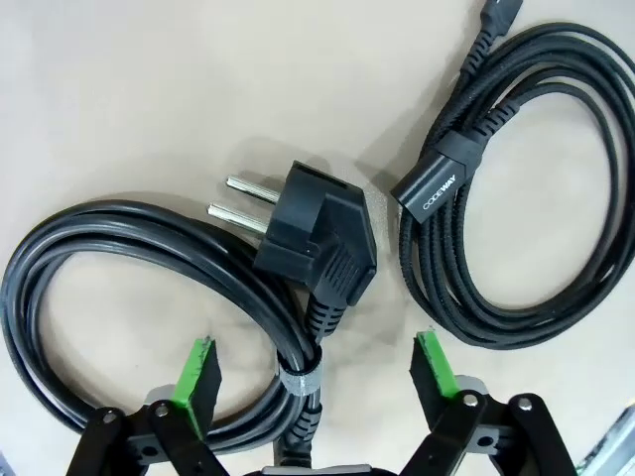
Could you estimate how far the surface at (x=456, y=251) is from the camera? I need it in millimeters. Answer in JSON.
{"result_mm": 134}
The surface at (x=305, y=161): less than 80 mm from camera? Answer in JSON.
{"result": false}
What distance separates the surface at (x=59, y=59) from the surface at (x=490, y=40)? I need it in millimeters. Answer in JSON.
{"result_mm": 155}
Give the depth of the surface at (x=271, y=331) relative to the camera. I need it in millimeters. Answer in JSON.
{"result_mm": 124}
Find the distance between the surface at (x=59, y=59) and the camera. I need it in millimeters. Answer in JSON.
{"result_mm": 93}
